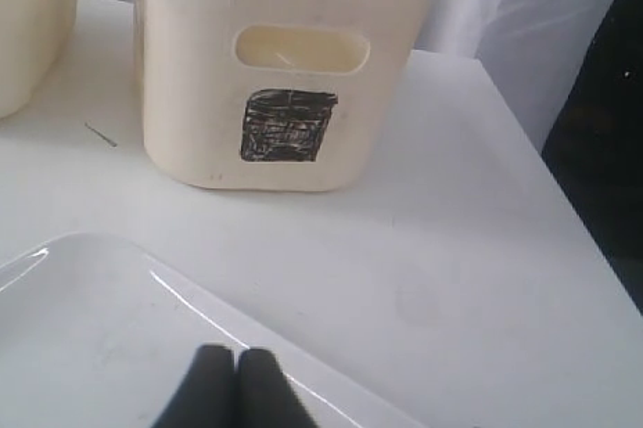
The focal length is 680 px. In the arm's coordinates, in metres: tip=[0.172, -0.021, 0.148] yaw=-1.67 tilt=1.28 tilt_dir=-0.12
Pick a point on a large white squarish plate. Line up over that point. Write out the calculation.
Large white squarish plate: pixel (43, 366)
Going straight down, the gripper lands: below the picture
Gap right in the picture ~ -0.069 m
Gap up in the picture ~ 0.123 m
Picture right, in the arm's axes = (cos(yaw), sin(yaw)) = (cos(-1.67), sin(-1.67)) = (-0.099, -0.995)
Picture up, in the arm's axes = (-sin(yaw), cos(yaw)) = (0.995, -0.099)
Move = gap right * picture right + gap up * picture up = -0.069 * (-0.099, -0.995) + 0.123 * (0.995, -0.099) = (0.129, 0.056) m
Goal = tip + move = (0.172, -0.021) + (0.129, 0.056) = (0.301, 0.035) m
Distance to move = sqrt(0.129**2 + 0.056**2) = 0.141 m
Lined up before moving (within 0.02 m)? 0.141 >= 0.02, so no
